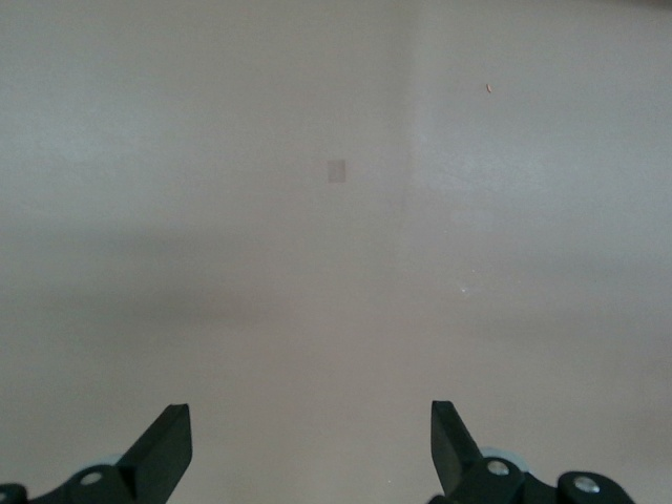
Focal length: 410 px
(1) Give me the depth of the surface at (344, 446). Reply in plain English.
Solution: As far as I can tell, the surface at (344, 446) is 61.1 centimetres from the camera.
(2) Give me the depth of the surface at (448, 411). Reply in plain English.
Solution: As far as I can tell, the surface at (448, 411) is 13.8 centimetres from the camera.
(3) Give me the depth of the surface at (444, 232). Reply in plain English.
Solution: As far as I can tell, the surface at (444, 232) is 56.7 centimetres from the camera.
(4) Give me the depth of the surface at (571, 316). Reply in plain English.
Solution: As far as I can tell, the surface at (571, 316) is 59.6 centimetres from the camera.
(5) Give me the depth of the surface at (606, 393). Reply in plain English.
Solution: As far as I can tell, the surface at (606, 393) is 61.8 centimetres from the camera.
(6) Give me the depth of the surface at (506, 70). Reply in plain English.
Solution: As far as I can tell, the surface at (506, 70) is 53.6 centimetres from the camera.
